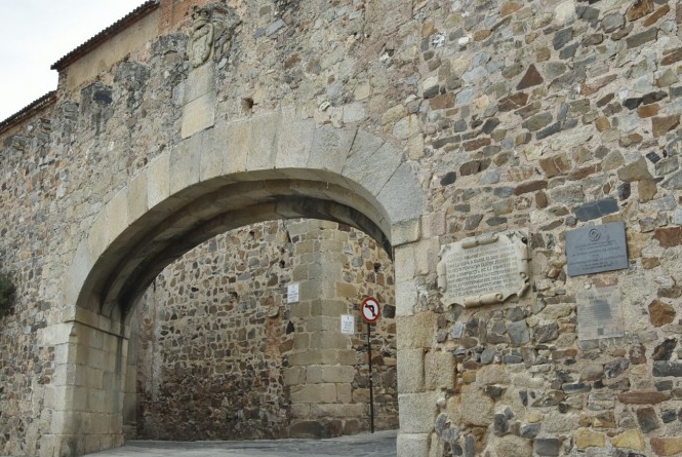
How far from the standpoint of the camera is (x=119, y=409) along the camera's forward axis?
31.5 ft

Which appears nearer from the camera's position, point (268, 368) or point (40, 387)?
point (40, 387)

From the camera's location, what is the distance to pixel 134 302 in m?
9.57

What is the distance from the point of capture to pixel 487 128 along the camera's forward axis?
497 cm

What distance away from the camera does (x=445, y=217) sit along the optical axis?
5.08m

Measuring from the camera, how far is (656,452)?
12.6 ft

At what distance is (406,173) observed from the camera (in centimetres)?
541

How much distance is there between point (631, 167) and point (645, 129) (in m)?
0.22

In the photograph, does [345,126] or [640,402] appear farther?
[345,126]

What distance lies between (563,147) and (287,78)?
2.84 meters

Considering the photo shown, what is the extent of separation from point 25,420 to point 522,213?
7131 mm

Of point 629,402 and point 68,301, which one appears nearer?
point 629,402

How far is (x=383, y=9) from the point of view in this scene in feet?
19.5

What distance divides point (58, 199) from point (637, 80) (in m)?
7.22

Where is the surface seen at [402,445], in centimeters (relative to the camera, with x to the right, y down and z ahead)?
(39, 136, 498)

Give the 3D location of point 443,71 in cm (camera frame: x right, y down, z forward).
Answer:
(71, -109, 534)

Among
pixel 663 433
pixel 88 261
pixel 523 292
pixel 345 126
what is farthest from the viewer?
pixel 88 261

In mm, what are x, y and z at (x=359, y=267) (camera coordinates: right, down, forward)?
(282, 573, 11621)

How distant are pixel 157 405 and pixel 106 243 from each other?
594cm

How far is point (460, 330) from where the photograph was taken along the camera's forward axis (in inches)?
191

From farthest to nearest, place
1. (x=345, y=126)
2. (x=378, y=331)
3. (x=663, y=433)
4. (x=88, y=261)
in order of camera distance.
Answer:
(x=378, y=331), (x=88, y=261), (x=345, y=126), (x=663, y=433)

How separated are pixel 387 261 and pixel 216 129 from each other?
5.55 meters

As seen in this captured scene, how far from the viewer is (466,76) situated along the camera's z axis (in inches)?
203
